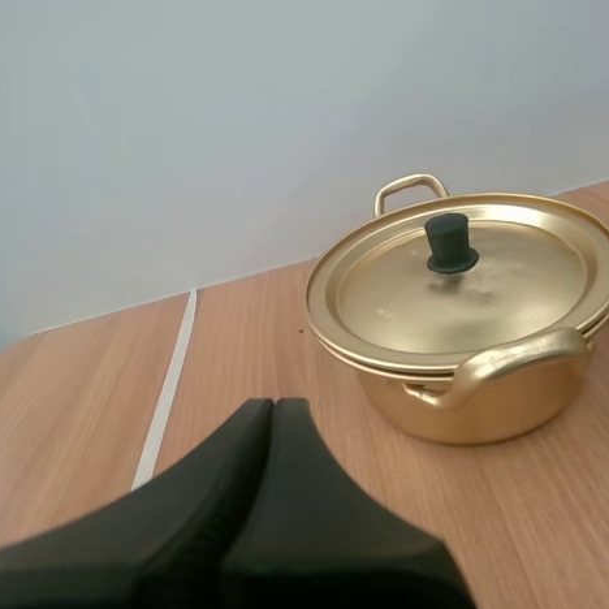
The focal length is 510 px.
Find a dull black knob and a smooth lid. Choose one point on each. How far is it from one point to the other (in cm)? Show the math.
Dull black knob: at (452, 243), depth ≈ 26.2 cm
Smooth lid: at (512, 280), depth ≈ 25.3 cm
Difference in the image plane ≈ 3.4 cm
Depth difference = 26.2 - 25.3 = 0.9 cm
Straight-line distance = sqrt(difference in the image plane^2 + depth difference^2) = sqrt(3.4^2 + 0.9^2) = 3.5 cm
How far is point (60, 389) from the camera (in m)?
0.41
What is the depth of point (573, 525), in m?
0.22
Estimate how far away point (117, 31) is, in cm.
37.0
